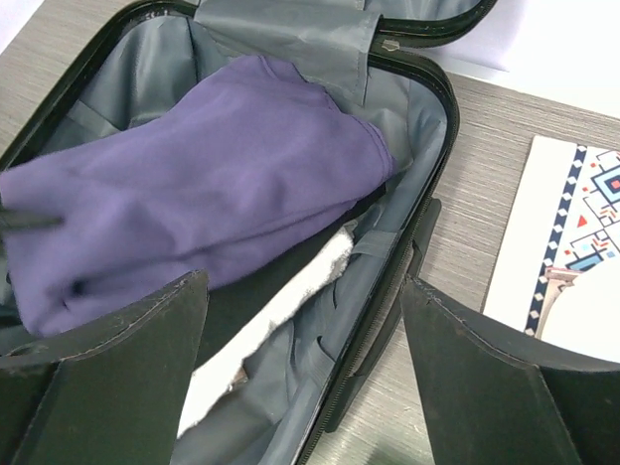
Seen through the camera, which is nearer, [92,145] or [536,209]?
[92,145]

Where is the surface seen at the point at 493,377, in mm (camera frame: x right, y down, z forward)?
(36, 29, 76)

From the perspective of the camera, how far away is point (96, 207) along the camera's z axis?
10.80 inches

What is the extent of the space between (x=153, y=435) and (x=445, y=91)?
1.074 ft

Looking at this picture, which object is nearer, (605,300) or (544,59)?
(605,300)

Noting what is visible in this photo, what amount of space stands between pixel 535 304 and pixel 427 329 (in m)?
0.310

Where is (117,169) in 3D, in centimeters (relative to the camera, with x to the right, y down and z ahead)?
(-15.2, -5.0, 30.7)

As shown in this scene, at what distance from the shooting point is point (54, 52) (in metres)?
0.620

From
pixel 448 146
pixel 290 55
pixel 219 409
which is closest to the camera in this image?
pixel 448 146

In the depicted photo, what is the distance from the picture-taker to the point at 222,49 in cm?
46.2

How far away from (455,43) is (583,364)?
49.6cm

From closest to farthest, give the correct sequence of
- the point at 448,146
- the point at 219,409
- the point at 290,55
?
the point at 448,146 → the point at 219,409 → the point at 290,55

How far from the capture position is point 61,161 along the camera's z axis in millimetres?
304

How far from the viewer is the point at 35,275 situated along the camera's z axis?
24.1 centimetres

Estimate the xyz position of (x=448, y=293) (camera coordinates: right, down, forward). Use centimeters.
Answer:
(13.9, 6.1, 38.8)

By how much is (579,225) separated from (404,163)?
18.3 cm

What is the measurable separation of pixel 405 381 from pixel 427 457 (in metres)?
0.067

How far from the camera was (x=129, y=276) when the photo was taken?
10.67 inches

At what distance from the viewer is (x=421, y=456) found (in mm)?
347

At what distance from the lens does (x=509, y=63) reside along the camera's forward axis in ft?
1.489

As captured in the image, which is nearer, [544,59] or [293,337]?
[293,337]

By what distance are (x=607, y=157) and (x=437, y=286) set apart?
8.64 inches

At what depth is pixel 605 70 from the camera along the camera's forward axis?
411 millimetres
